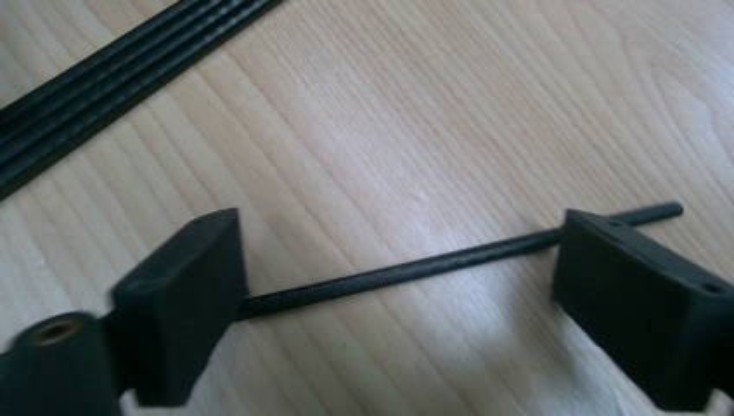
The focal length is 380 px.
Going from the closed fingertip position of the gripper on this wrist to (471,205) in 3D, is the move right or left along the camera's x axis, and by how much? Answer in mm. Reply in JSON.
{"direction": "right", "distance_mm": 21}

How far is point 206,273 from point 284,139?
0.173 ft

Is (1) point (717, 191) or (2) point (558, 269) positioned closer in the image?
(2) point (558, 269)

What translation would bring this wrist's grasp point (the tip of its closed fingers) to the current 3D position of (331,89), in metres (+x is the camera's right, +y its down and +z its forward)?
(-0.020, -0.043, 0.004)

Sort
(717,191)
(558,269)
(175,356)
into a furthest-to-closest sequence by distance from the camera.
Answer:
1. (717,191)
2. (558,269)
3. (175,356)

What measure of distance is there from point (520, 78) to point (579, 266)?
65 mm

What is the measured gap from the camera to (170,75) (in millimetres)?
115

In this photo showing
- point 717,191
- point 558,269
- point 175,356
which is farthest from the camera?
point 717,191

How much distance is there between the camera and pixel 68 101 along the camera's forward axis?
0.11 m

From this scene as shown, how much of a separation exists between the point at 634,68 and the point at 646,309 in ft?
0.30

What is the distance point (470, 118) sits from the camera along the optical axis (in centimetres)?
11.4

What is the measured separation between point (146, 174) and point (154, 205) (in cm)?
1.0

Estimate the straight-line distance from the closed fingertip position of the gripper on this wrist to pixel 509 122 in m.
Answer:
0.05

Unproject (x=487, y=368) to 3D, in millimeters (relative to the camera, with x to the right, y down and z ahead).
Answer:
(30, 40, 94)

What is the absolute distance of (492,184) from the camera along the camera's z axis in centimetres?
10.8

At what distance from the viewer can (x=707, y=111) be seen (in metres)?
0.12

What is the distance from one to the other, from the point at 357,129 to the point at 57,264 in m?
0.09

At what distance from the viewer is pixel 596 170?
0.358 feet

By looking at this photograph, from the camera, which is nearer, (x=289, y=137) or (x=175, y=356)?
(x=175, y=356)

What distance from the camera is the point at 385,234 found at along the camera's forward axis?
10.4 cm

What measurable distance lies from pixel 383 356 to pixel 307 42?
9.7cm

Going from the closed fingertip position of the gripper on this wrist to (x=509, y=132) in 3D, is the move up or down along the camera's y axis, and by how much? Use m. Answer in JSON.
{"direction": "up", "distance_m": 0.029}

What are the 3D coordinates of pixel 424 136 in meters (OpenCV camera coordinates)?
(0.017, -0.021, 0.112)

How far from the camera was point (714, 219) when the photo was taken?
0.10 metres

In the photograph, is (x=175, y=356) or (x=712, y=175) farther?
(x=712, y=175)

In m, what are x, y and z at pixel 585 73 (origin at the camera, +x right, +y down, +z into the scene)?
(0.070, -0.042, 0.118)

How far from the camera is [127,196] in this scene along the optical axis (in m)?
0.11
